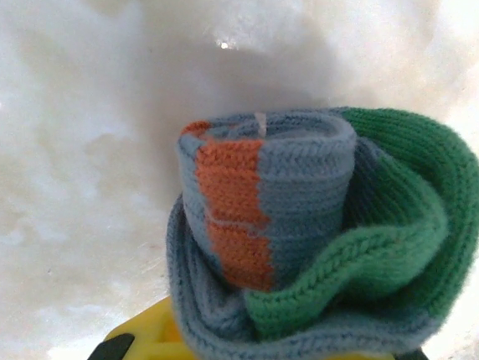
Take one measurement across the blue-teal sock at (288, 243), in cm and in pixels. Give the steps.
True span ≈ 6.2 cm
Endpoints: (168, 248), (477, 237)
Span in the image = √((477 − 168)² + (248 − 237)²) = 309 px
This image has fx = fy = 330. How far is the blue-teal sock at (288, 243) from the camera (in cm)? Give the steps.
Depth = focal length × true span / span in the image = 330 × 6.2 / 309 = 6.6 cm
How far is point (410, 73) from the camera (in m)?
0.091
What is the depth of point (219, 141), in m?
0.064
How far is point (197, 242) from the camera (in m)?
0.073
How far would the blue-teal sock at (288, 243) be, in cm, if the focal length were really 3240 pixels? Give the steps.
Depth = focal length × true span / span in the image = 3240 × 6.2 / 309 = 65.0 cm
